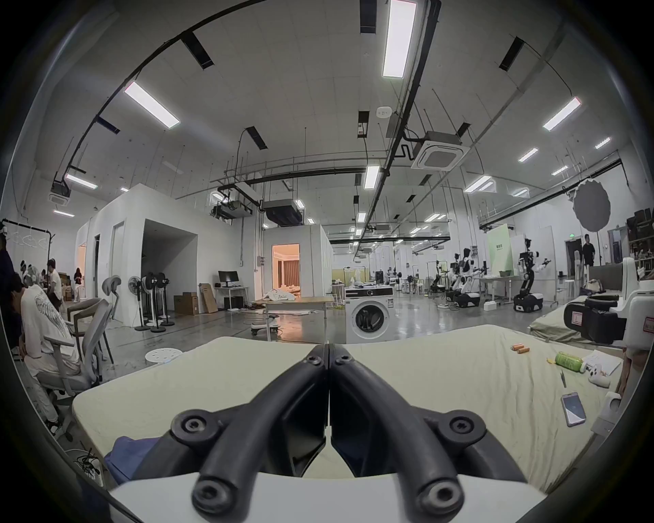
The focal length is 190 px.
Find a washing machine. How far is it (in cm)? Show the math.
Pixel: (371, 318)
Edges: (345, 315), (394, 312)
Span in the image = √((394 - 345)² + (315 - 312)²) = 49 px
Physical span ≈ 60.3 cm
Depth = focal length · physical span / span in the image = 190 · 60.3 / 49 = 233.8 cm
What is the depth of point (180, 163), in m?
5.348
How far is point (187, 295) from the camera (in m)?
4.507
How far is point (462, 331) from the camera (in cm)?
105.5
